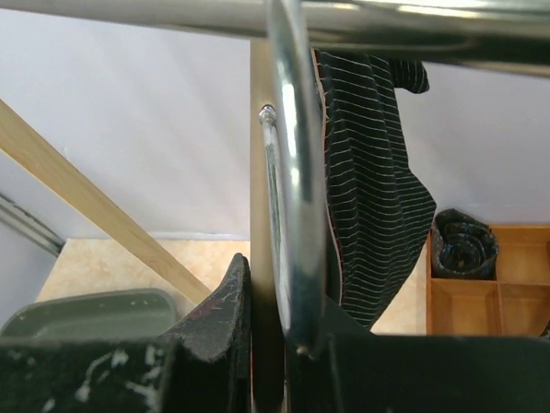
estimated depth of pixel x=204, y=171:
59.6 cm.
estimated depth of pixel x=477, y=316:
52.7 cm.
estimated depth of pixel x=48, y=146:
27.6 cm.
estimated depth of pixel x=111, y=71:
46.8 cm.
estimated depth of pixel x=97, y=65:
46.5 cm.
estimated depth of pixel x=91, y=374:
3.2 cm.
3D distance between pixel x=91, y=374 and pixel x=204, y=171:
57.5 cm.
